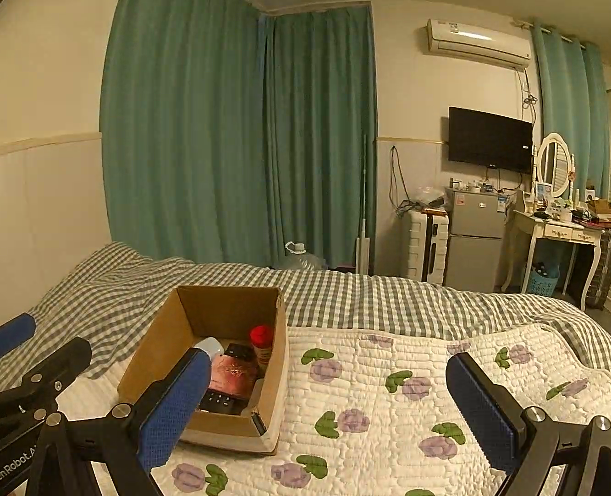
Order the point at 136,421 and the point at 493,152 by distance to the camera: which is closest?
The point at 136,421 sits closer.
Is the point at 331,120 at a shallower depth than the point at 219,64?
No
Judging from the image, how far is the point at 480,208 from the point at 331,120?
Straight line: 134 centimetres.
